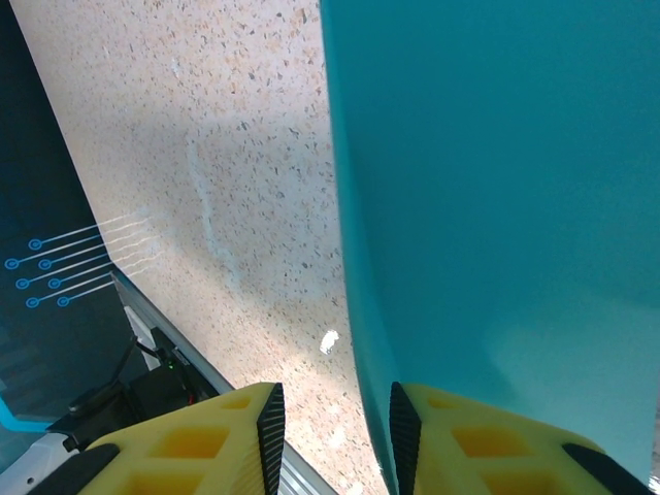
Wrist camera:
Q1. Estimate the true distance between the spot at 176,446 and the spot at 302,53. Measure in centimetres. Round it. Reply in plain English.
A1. As the crow flies, the spot at 176,446 to the spot at 302,53 is 13 centimetres.

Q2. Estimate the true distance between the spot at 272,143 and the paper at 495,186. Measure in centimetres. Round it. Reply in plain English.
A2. As the crow flies, the spot at 272,143 to the paper at 495,186 is 11 centimetres.

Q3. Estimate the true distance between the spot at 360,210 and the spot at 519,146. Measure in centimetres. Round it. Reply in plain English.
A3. As the crow flies, the spot at 360,210 to the spot at 519,146 is 7 centimetres.

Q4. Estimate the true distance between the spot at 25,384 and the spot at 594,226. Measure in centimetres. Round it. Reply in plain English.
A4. As the crow flies, the spot at 25,384 to the spot at 594,226 is 87 centimetres.

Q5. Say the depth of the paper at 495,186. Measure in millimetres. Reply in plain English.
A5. The range from the camera to the paper at 495,186 is 111 millimetres.

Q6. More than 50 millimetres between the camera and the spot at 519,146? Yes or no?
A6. yes

